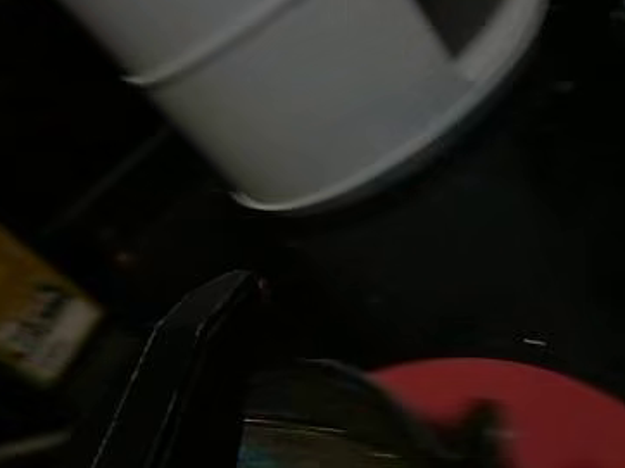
Input: What is the distance between the camera and point 239,189? Round it. Tell me briefly.
Output: Its depth is about 42 centimeters.
Input: Is the camera closer to point 491,225 than to point 299,163?
Output: Yep.
Input: Give me the range from the camera to point 78,12. Round it. Tell me briefly.
Output: Point 78,12 sits about 36 centimeters away.
Input: Is point 349,199 out past 20 centimeters from the camera?
Output: Yep.
Input: Give an estimate of the distance between point 239,189 and point 327,182. Round it. Tell me briefly.
Output: Looks like 7 centimeters.
